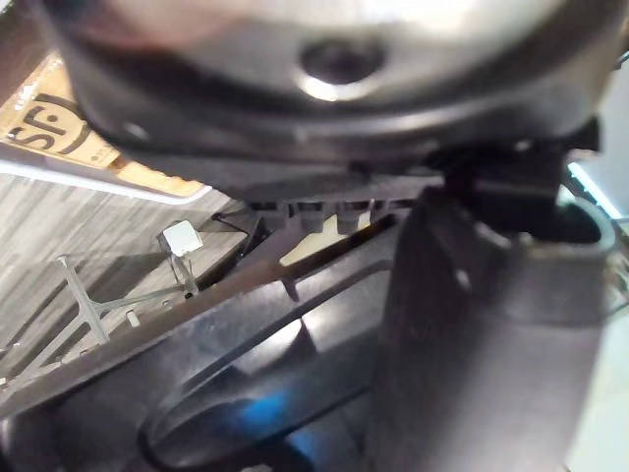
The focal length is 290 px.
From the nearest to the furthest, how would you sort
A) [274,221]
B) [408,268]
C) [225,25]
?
1. [225,25]
2. [408,268]
3. [274,221]

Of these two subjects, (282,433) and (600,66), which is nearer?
(600,66)

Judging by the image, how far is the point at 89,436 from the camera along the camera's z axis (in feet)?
0.35

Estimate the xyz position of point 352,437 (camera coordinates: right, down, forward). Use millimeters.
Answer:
(8, 74, 126)

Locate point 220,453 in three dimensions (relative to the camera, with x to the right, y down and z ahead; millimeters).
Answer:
(-45, 78, 121)

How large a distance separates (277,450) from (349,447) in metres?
0.03

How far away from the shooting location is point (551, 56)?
0.131ft

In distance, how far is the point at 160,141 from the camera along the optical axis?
0.161 ft

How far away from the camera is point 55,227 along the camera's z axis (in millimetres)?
1281

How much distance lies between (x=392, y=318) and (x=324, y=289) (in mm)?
45

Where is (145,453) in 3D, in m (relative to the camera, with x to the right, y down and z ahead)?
(-0.072, 0.074, 0.114)

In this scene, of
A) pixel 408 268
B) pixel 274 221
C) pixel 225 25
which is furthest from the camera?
pixel 274 221

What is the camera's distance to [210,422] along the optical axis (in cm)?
11.8

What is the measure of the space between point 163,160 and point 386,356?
0.07 m

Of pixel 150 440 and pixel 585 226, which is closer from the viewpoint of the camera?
pixel 585 226

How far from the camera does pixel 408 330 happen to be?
2.62 inches

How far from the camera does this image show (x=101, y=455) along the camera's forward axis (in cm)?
11.0

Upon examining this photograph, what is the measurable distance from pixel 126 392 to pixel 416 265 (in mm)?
115

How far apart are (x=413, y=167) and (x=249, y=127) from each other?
0.03 m

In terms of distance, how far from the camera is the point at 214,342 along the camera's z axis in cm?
11.4

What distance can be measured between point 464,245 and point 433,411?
3.4cm

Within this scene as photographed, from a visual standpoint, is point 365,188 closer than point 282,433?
Yes

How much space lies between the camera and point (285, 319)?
0.12 m
